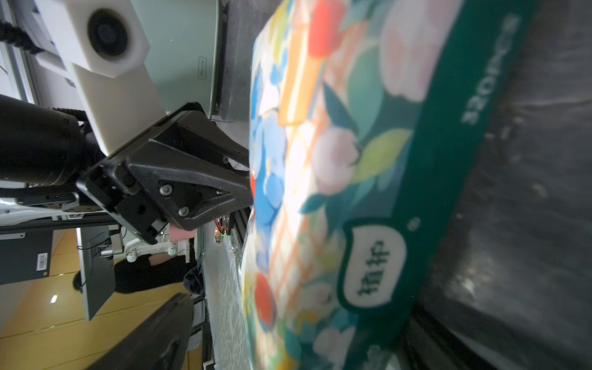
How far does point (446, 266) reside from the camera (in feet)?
0.256

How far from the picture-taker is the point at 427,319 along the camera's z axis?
7.3 cm

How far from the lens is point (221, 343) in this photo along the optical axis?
0.483 metres

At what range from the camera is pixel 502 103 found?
0.064 m

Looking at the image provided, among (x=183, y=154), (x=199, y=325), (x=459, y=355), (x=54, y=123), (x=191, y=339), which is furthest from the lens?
(x=191, y=339)

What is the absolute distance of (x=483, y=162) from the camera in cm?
6.8

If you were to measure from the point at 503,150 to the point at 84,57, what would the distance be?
0.591 ft

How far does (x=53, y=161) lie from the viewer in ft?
0.507

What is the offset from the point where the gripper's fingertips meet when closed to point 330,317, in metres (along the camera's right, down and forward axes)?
(0.011, -0.015, -0.036)

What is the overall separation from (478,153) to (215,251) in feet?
1.854

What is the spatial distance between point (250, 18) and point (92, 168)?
25.5cm

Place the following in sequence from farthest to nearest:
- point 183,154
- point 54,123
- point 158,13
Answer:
point 158,13
point 54,123
point 183,154

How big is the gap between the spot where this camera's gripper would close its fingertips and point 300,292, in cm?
4.3

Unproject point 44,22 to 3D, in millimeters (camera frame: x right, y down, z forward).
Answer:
(-116, -71, 97)

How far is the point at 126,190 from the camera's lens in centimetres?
13.5

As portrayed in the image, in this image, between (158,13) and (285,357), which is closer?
(285,357)

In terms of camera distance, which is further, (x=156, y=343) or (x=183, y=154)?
(x=183, y=154)

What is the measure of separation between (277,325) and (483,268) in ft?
0.231

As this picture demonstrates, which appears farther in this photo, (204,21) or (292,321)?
(204,21)

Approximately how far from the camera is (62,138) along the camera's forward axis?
0.513 feet

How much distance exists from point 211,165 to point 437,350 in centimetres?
12.9

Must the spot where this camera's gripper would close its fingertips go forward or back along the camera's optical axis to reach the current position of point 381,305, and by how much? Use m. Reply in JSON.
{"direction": "back", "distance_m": 0.032}

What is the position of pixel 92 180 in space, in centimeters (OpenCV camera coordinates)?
(-12.1, -0.2, 12.7)

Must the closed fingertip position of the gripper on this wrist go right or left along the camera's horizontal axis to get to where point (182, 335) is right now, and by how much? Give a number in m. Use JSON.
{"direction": "left", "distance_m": 0.045}

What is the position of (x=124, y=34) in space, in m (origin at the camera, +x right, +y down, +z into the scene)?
(-0.091, -0.077, 0.113)

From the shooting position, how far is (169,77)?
0.404 metres
